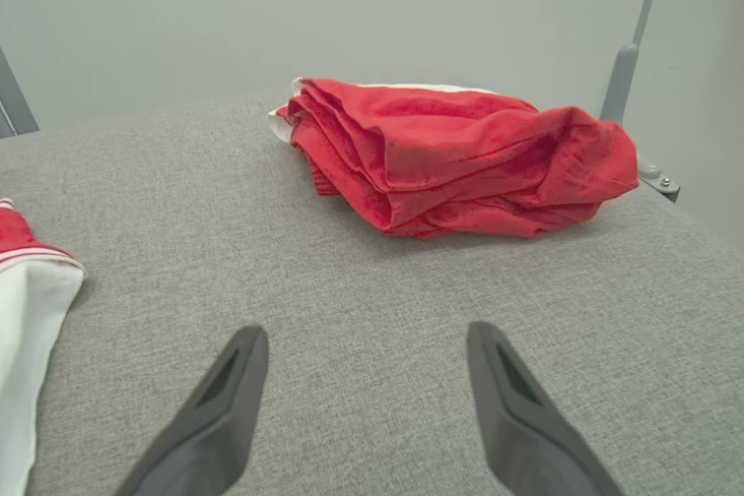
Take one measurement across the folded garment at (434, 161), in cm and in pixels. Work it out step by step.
Physical size ≈ 16.6 cm
Edges: (301, 154), (638, 172)
Size in the image = √((638 - 301)² + (172 - 154)²) = 337 px
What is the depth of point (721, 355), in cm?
20.5
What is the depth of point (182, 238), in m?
0.263
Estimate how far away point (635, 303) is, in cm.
22.5
